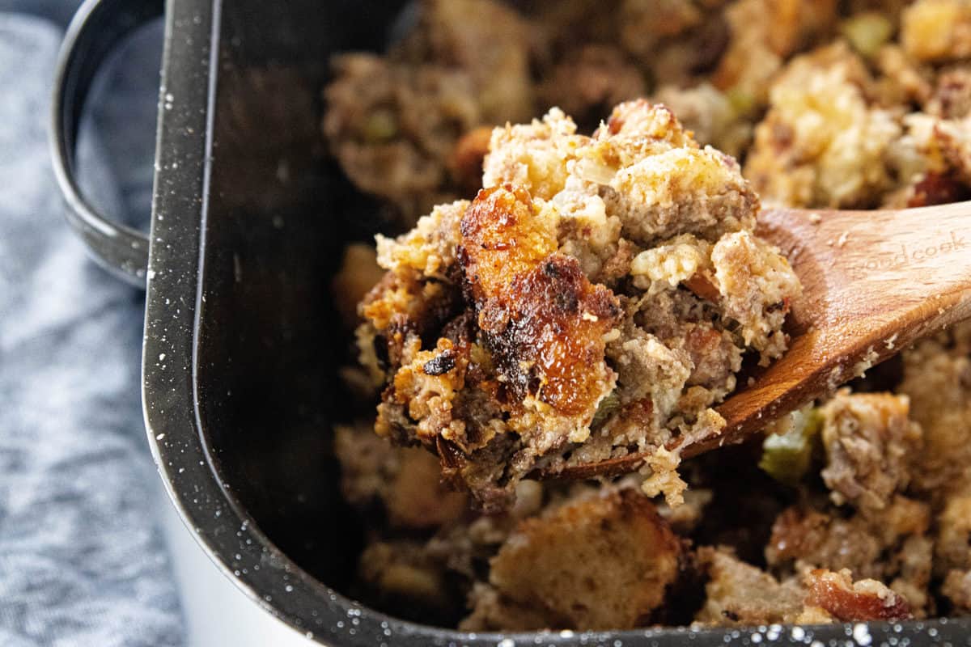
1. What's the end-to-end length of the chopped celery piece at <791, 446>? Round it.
2 centimeters
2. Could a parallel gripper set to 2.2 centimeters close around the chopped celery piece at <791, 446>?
yes
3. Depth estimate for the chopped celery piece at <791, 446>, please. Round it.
34 centimeters
